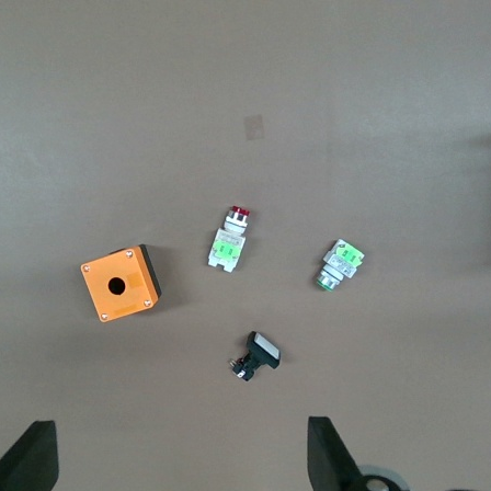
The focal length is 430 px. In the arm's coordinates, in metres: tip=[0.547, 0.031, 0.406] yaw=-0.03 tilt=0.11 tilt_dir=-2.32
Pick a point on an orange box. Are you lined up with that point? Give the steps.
Orange box: pixel (122, 280)
Going straight down, the gripper lands at: (226, 264)
Gap right in the image ≈ -0.127 m
Gap up in the image ≈ -0.014 m
Image right, in the arm's axes = (cos(yaw), sin(yaw)) = (cos(-0.03), sin(-0.03)) = (1.000, -0.030)
Image up, in the arm's axes = (-sin(yaw), cos(yaw)) = (0.030, 1.000)
Move = gap right × image right + gap up × image up = -0.127 × (1.000, -0.030) + (-0.014) × (0.030, 1.000) = (-0.127, -0.010) m
Goal = tip + move = (0.547, 0.031) + (-0.127, -0.010) = (0.420, 0.021) m
Distance to move = √((-0.127)² + (-0.010)²) = 0.127 m
Lined up (within 0.02 m)? 0.127 ≥ 0.02, so no
